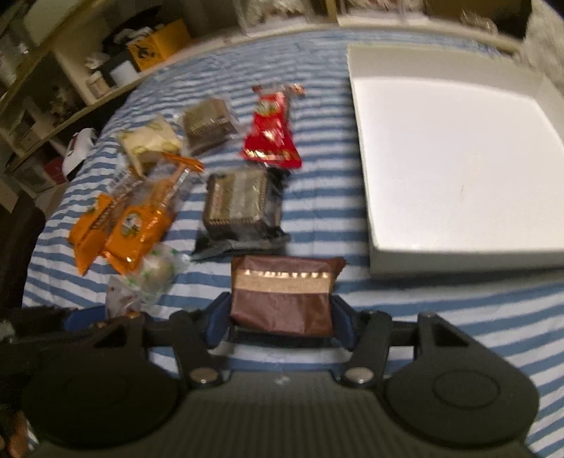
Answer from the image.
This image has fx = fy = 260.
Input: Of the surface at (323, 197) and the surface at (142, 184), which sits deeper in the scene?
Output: surface at (142, 184)
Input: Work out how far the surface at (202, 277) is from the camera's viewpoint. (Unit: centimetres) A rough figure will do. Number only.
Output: 21
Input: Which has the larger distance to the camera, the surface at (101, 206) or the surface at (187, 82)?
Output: surface at (187, 82)
